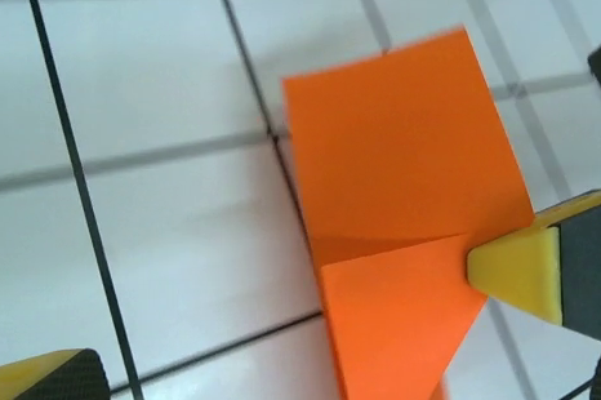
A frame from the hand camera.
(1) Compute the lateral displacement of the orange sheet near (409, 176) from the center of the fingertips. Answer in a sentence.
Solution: My estimate is 2.6 cm right.
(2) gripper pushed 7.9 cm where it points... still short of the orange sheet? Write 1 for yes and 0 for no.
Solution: 1
